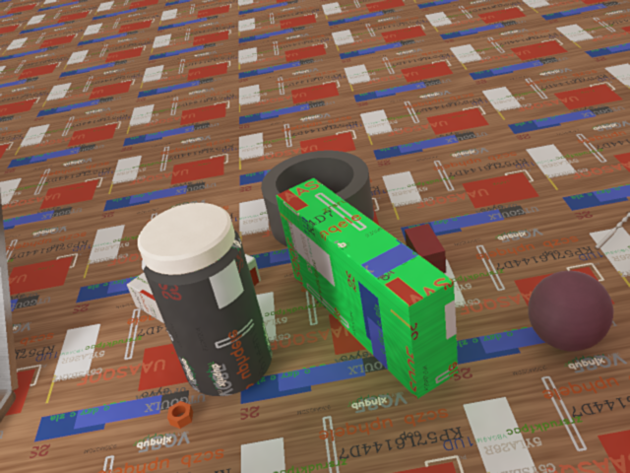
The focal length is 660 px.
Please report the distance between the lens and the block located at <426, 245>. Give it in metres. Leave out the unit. 0.560
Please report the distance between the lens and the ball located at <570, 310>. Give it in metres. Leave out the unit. 0.442
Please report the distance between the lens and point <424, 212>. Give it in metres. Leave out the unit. 0.641
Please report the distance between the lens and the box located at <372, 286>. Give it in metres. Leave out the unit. 0.445
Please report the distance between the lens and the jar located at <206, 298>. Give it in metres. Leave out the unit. 0.431
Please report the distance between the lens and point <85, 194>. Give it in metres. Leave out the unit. 0.777
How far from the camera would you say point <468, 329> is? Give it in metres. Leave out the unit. 0.508
